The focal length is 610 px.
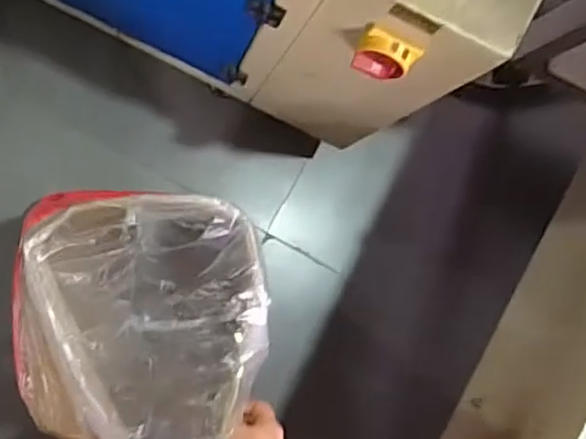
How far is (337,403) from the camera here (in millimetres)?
1314

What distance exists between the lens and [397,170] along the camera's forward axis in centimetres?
138.0

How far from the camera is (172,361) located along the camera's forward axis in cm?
54.3

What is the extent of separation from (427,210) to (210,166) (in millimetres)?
453

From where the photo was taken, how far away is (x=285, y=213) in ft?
4.452

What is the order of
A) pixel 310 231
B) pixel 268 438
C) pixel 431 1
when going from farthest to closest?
pixel 310 231 > pixel 431 1 > pixel 268 438

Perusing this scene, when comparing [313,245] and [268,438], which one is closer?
[268,438]

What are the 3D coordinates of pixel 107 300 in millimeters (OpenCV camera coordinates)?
(-159, 69, 499)

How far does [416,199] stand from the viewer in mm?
1369

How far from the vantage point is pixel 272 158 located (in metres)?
1.343

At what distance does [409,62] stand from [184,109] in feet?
1.993

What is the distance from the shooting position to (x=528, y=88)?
145.3 cm

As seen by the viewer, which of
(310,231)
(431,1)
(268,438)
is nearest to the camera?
(268,438)

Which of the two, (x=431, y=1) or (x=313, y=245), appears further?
(x=313, y=245)

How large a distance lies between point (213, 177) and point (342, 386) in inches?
20.72

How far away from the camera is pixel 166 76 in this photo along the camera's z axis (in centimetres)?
126.6

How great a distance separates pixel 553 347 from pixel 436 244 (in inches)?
21.74

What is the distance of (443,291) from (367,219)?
0.236 meters

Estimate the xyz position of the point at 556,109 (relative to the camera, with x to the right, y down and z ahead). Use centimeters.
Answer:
(49.0, -19.6, 142.0)

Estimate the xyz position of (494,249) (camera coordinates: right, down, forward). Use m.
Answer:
(0.416, 0.081, 1.476)

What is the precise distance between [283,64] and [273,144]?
30.8cm

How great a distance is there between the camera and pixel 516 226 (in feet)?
4.784
